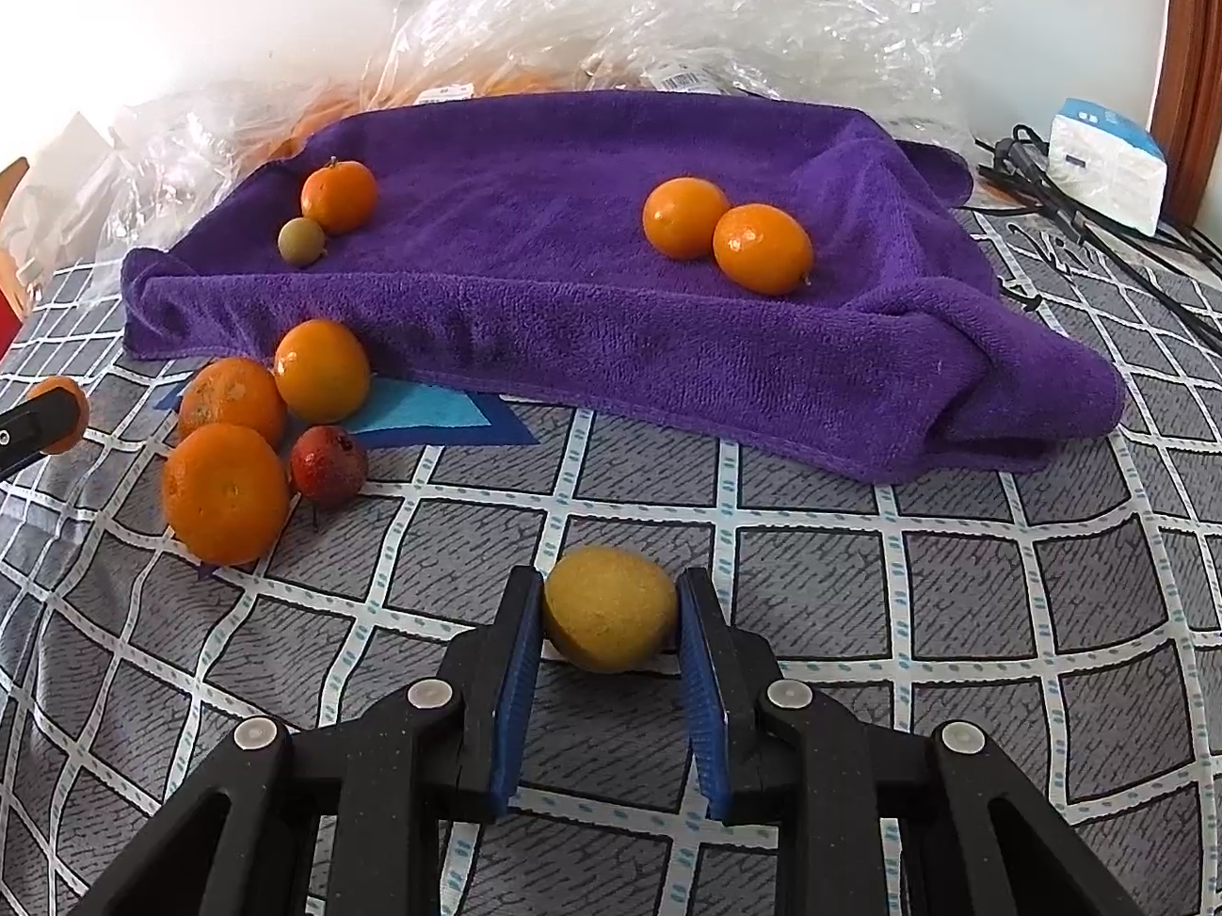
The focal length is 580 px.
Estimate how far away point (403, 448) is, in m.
0.168
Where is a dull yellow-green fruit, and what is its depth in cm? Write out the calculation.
Position in the image: (610, 604)
Endpoints: (610, 547), (610, 671)
Size in the image = 671 - 547 = 124 px
Physical size ~ 2.4 cm
Distance from the camera = focal length * physical size / size in the image = 580 * 2.4 / 124 = 11.2 cm
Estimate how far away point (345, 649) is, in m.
0.124
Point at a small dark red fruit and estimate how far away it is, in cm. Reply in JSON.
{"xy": [328, 464], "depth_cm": 14.6}
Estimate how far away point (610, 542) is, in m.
0.139
